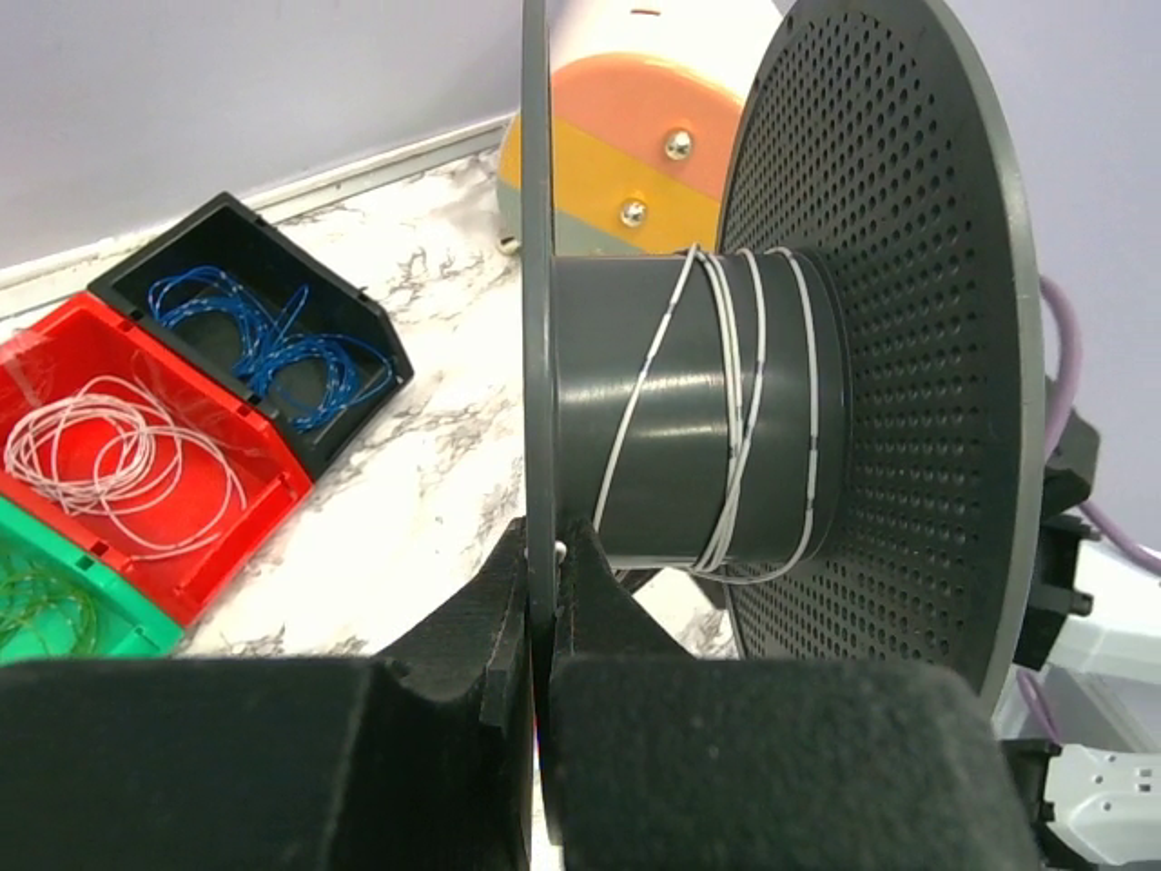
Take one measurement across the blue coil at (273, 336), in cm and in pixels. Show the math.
Real size ≈ 15.1 cm
Opposite edges: (189, 271), (358, 402)
Size in the image = √((358 − 189)² + (402 − 271)²) = 214 px
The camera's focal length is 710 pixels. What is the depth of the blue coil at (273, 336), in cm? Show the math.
Distance from the camera = focal length × real size ÷ size in the image = 710 × 15.1 ÷ 214 = 50.1 cm
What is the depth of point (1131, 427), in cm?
64.7
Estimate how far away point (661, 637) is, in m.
0.085
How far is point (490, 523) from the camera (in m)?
0.572
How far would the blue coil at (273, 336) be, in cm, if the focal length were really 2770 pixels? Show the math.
Distance from the camera = focal length × real size ÷ size in the image = 2770 × 15.1 ÷ 214 = 195.5 cm
